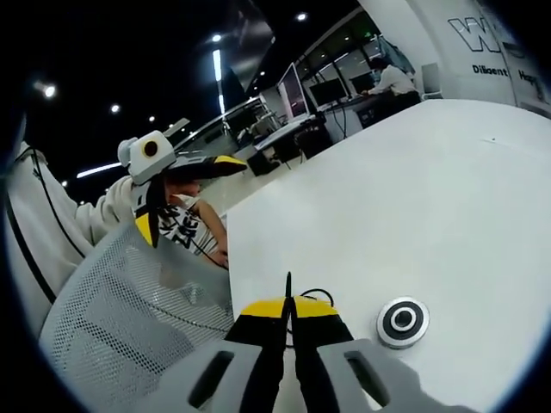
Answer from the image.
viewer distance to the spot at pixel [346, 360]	4.3cm
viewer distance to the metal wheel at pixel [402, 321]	9.0cm
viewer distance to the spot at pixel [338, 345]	5.2cm
